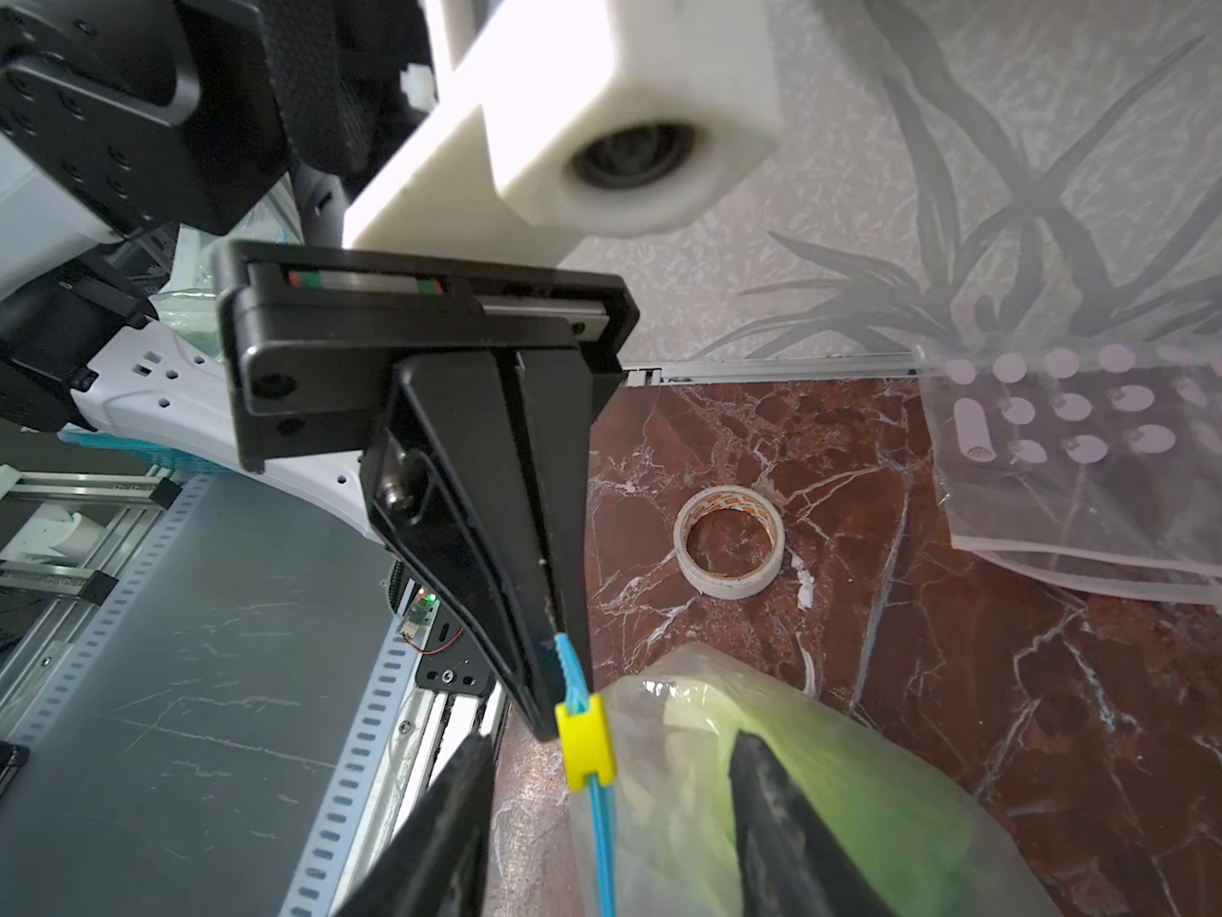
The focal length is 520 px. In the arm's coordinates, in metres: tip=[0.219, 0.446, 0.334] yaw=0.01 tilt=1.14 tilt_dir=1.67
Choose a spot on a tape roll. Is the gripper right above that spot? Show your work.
Tape roll: pixel (718, 498)
Spot straight below the gripper: (622, 770)
Offset right in the picture ≈ 0.042 m
Offset up in the picture ≈ 0.252 m
Picture right, in the arm's axes = (cos(yaw), sin(yaw)) = (cos(0.01), sin(0.01)) = (1.000, 0.010)
Picture up, in the arm's axes = (-sin(yaw), cos(yaw)) = (-0.010, 1.000)
Move = offset right · picture right + offset up · picture up = 0.042 · (1.000, 0.010) + 0.252 · (-0.010, 1.000) = (0.039, 0.252) m
Target = tip + move = (0.219, 0.446) + (0.039, 0.252) = (0.258, 0.698) m
Distance to move = √(0.039² + 0.252²) = 0.255 m
Lined up (within 0.02 m)? 0.255 ≥ 0.02, so no
